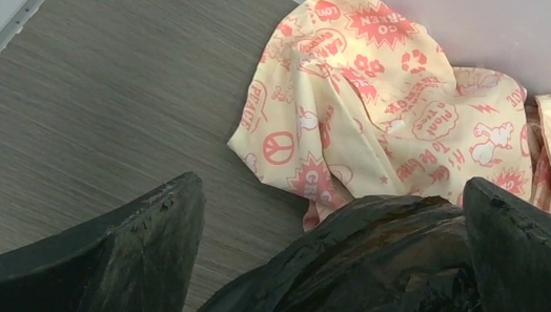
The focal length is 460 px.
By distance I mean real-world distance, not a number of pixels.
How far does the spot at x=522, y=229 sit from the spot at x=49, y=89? Approx. 35.6 cm.
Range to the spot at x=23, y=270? Approx. 7.7 cm.
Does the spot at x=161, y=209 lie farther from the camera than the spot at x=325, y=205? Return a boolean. False
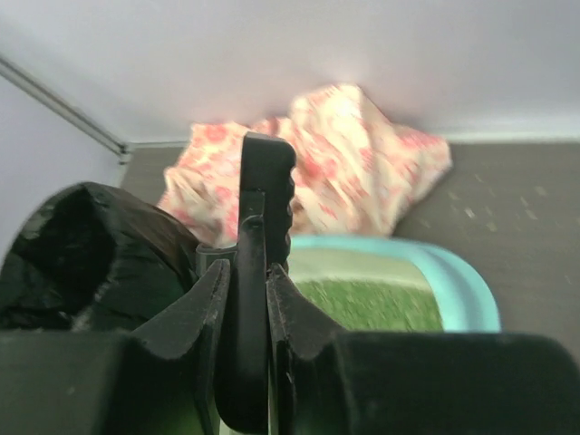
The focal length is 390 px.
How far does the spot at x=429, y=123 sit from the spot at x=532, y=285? Approx. 25.8 cm.
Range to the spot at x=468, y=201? Approx. 53.3 cm.
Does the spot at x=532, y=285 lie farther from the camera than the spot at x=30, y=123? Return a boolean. False
